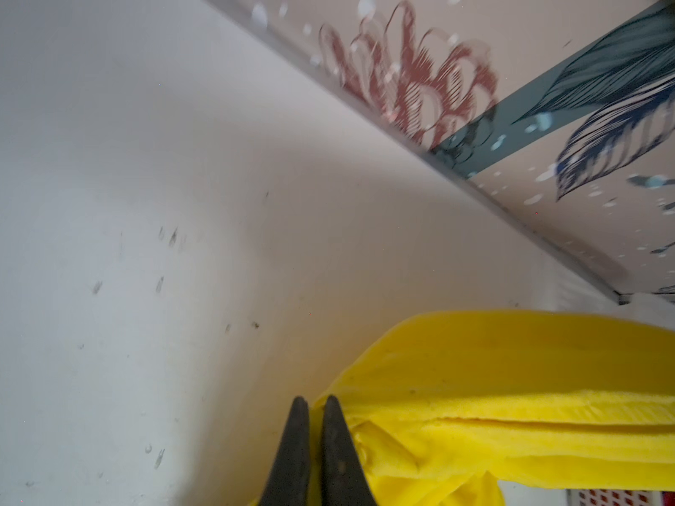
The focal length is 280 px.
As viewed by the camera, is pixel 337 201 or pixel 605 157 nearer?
pixel 337 201

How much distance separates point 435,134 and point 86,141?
1.319 ft

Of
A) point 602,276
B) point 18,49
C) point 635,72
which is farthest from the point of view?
point 602,276

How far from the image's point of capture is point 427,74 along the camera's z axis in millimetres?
342

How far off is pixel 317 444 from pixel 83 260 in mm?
212

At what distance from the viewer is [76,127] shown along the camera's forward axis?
196 mm

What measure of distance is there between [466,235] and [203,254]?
357 mm

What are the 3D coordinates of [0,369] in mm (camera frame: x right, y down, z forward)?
(-211, 68, 161)

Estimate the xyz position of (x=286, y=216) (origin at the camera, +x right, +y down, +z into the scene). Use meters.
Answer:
(-0.052, -0.034, 0.279)

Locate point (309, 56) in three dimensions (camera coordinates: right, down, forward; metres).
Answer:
(-0.035, -0.225, 0.342)

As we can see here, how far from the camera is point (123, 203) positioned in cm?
20.6

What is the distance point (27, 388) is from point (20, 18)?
0.245 meters

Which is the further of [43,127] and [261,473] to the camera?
[261,473]

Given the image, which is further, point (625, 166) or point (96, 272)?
point (625, 166)

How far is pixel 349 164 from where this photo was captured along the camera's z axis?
0.332 m

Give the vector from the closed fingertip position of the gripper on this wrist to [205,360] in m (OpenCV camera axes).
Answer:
(-0.099, 0.033, 0.130)

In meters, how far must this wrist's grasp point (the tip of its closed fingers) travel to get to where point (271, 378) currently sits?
0.173

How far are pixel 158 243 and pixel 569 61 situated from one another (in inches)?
16.82

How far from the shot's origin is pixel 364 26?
1.001 ft

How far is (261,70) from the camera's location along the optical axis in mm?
286

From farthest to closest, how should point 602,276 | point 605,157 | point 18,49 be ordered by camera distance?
point 602,276 > point 605,157 > point 18,49

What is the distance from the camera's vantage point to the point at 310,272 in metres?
0.286

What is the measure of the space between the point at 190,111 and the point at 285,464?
26.9 cm

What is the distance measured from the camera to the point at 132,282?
203 millimetres

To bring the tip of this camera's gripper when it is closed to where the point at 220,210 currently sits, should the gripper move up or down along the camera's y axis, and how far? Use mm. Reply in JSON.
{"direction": "up", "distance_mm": 85}

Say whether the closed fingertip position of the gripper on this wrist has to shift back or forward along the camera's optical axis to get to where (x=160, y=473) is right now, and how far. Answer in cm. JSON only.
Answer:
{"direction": "forward", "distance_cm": 10.4}

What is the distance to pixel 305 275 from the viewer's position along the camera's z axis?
28.2 centimetres
